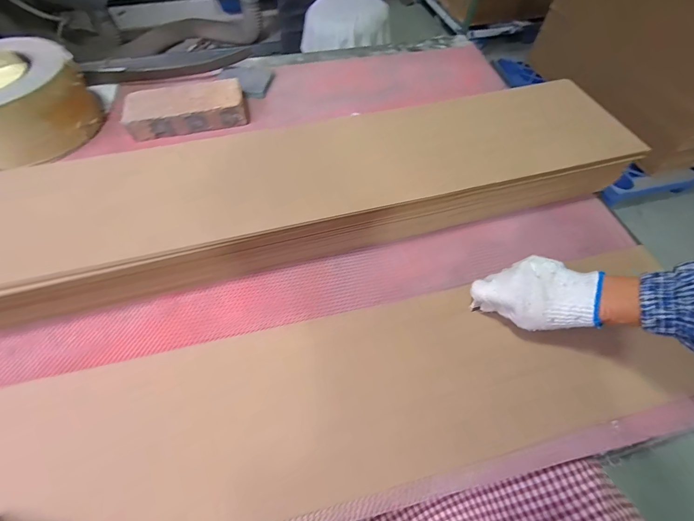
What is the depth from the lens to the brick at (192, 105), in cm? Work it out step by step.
Edge pixels: (120, 119), (245, 99)
Actual size across the view ≈ 25.7 cm
Apparent size = √((245 - 120)² + (119 - 99)²) = 127 px
Focal length ≈ 320 px
Depth = focal length × actual size / apparent size = 320 × 25.7 / 127 = 64.8 cm
